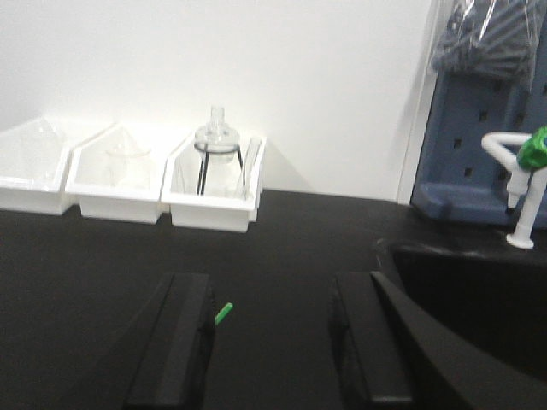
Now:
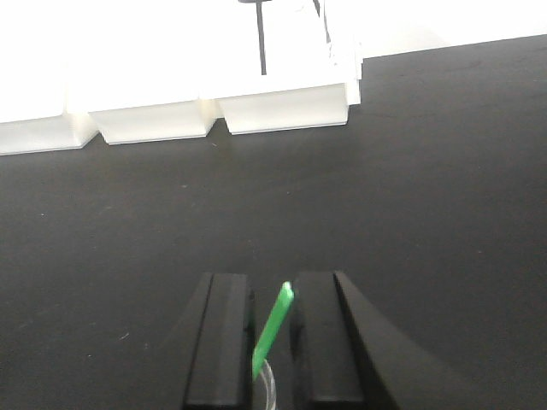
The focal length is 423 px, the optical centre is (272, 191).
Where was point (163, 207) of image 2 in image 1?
[128, 266]
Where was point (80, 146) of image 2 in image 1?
[60, 214]
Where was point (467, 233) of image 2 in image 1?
[293, 301]
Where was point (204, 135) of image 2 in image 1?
[154, 223]
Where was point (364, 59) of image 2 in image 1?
[263, 190]
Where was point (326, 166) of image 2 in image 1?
[230, 256]
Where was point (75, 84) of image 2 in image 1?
[74, 175]
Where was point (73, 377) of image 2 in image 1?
[85, 349]
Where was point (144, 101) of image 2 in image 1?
[121, 196]
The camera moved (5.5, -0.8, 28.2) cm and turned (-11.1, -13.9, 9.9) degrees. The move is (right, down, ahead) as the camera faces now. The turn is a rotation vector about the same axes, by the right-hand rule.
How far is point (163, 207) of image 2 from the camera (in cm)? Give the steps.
In image 1: (128, 266)
Lens distortion: small
Without the rotation = (128, 266) rotated by (11.1, 13.9, -9.9) degrees = (244, 195)
Disparity in x = 244 − 163 = 81 px
Pixels from centre = 244 − 272 = -28 px
Depth = (focal length × move right − pixels from centre × move ahead) / disparity = (423 × 5.5 − (-28) × 28.2) / 81 = (2326.5 − (-789.6)) / 81 = 3116.1 / 81 = 38.5 cm
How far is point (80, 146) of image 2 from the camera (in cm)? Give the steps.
In image 1: (60, 214)
Lens distortion: small
Without the rotation = (60, 214) rotated by (11.1, 13.9, -9.9) degrees = (176, 158)
Disparity in x = 176 − 80 = 96 px
Pixels from centre = 176 − 272 = -96 px
Depth = (focal length × move right − pixels from centre × move ahead) / disparity = (423 × 5.5 − (-96) × 28.2) / 96 = (2326.5 − (-2707.2)) / 96 = 5033.7 / 96 = 52.4 cm
